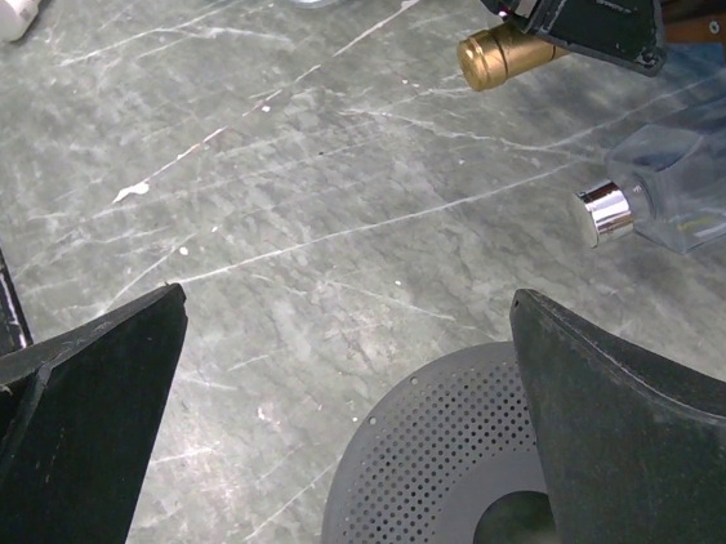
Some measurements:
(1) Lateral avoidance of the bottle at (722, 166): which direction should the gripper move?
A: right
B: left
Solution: B: left
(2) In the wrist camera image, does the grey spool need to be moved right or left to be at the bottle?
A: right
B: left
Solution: A: right
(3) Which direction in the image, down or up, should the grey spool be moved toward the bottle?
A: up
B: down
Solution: A: up
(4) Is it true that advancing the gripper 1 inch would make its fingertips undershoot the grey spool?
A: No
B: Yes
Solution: A: No
